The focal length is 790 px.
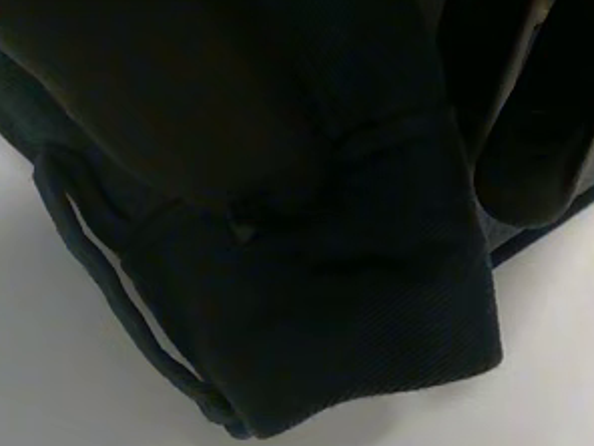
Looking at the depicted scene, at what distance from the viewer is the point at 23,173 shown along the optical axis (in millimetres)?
152

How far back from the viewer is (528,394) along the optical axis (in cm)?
16.9

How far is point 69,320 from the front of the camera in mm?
145

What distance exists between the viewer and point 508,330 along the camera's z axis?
0.570 ft

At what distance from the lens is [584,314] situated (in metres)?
0.183

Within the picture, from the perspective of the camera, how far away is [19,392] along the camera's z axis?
13.8 centimetres

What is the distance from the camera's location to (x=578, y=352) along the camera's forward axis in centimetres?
17.8

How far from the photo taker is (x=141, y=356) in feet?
0.480

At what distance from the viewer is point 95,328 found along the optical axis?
0.146 m
